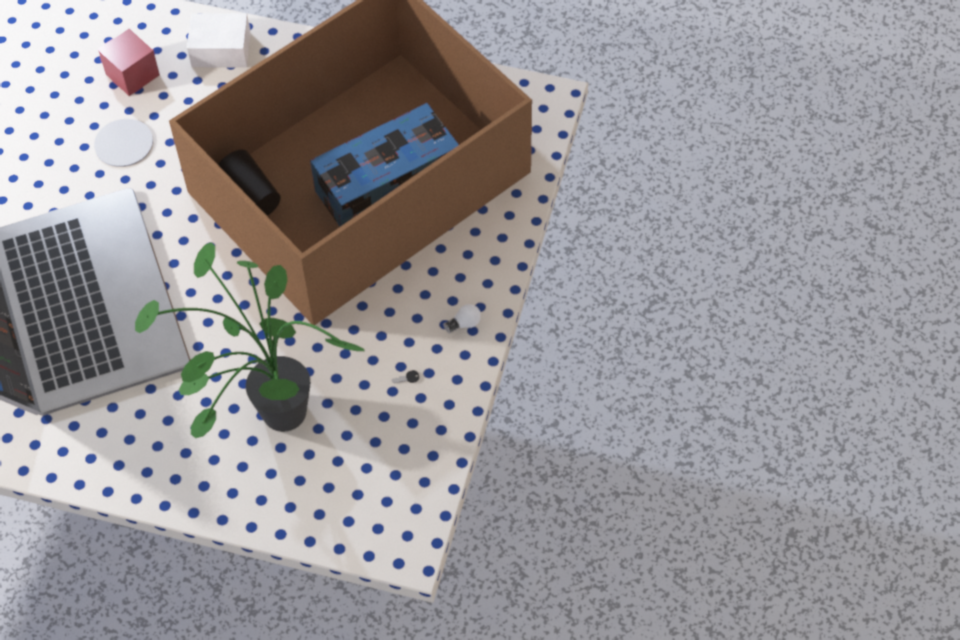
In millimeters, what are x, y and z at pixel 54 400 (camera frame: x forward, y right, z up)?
(2429, -573, -108)

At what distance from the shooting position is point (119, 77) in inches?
105.79

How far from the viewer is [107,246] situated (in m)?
2.556

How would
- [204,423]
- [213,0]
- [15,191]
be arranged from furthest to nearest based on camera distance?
[213,0] → [15,191] → [204,423]

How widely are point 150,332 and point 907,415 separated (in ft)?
4.505

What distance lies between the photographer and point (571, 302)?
128.65 inches

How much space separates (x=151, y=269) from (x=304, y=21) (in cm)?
121.1

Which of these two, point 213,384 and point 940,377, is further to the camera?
point 940,377

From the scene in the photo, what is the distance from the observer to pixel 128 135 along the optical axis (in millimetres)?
2668

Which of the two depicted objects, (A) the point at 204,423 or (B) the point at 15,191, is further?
(B) the point at 15,191

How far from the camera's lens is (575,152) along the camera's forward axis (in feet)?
11.291

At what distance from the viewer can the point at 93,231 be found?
2.570 meters

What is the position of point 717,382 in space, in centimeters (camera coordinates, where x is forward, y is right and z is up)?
(317.8, 41.8, -11.0)

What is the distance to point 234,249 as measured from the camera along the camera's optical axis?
2565mm

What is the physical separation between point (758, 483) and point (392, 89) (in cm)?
94.5

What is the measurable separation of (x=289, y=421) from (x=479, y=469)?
0.770 meters

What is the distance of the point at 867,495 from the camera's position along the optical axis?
3060mm
